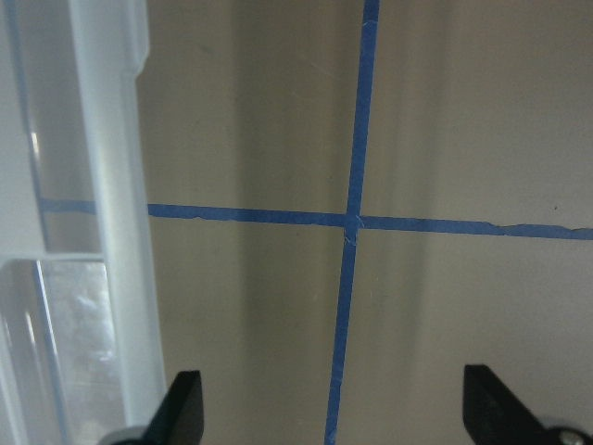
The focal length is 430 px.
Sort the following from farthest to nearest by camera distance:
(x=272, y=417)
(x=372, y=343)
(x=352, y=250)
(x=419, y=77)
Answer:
(x=272, y=417) → (x=372, y=343) → (x=352, y=250) → (x=419, y=77)

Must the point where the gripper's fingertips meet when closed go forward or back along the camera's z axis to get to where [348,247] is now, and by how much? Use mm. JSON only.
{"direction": "forward", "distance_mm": 169}

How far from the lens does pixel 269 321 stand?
35.0 centimetres

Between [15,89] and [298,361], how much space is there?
0.29 metres

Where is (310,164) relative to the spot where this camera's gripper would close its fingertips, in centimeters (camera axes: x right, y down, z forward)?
(-0.3, -9.9, 15.0)

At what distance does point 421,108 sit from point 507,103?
0.193 ft

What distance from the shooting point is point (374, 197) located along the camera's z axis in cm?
31.7

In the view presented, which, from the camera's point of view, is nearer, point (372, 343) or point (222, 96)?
point (222, 96)

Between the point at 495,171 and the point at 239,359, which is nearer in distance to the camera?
the point at 495,171

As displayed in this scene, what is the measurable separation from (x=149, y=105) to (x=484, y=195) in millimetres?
247

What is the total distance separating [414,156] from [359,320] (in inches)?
5.40

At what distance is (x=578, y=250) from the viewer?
12.91 inches

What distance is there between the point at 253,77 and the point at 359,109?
76 millimetres

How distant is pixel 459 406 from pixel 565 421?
9.8 centimetres

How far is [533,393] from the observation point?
1.211 ft

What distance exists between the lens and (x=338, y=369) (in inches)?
14.30

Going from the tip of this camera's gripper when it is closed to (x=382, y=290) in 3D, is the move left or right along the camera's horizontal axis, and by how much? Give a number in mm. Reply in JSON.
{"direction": "right", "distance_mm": 54}

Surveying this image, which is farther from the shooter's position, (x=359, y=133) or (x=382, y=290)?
(x=382, y=290)

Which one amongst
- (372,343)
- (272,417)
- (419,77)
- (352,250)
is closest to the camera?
(419,77)

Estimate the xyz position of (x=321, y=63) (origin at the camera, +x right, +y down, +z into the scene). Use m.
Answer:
(0.015, -0.107, 0.289)

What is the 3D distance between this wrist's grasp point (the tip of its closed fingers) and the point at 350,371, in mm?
217

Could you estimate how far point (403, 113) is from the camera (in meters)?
0.30

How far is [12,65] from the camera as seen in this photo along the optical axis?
29.0cm

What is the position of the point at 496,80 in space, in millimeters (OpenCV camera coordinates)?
(134, -96, 291)

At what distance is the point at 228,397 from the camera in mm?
373

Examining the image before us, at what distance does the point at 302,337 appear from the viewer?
0.35 meters

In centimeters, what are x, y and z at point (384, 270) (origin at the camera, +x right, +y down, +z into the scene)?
(6.6, 3.7, 33.4)
